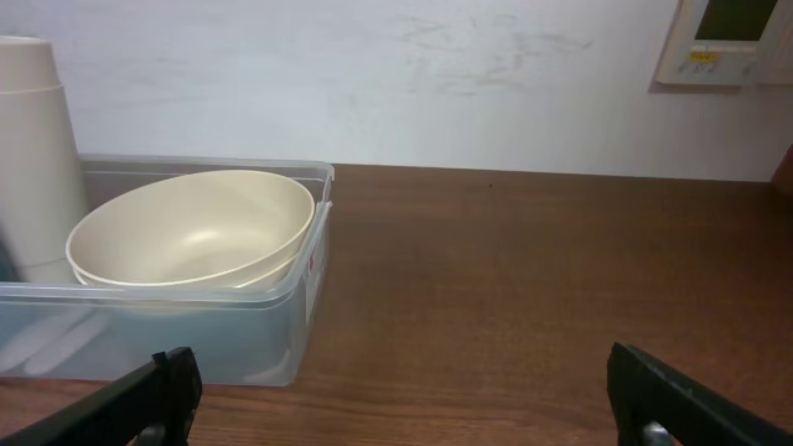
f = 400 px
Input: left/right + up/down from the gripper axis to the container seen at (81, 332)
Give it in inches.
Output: It's 7.5 in left and 3.6 in down in the gripper's frame.
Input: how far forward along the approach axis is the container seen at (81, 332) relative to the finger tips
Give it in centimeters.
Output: The container seen at (81, 332) is 12.0 cm ahead.
